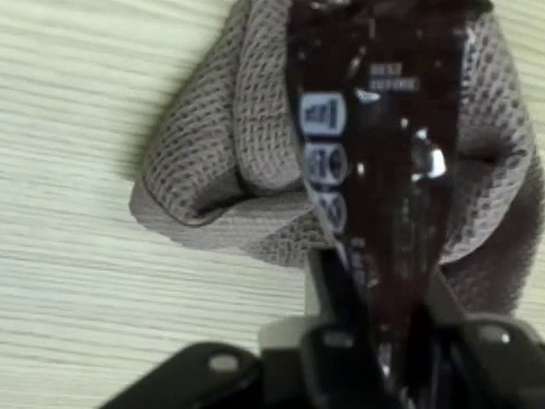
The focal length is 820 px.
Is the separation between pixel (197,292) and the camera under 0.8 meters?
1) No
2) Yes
2

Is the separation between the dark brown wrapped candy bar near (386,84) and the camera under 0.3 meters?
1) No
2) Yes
2

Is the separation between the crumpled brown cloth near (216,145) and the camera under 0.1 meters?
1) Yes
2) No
2

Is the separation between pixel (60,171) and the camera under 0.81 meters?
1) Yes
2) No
1

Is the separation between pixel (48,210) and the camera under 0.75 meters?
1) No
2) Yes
2

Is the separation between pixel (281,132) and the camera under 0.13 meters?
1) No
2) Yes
1

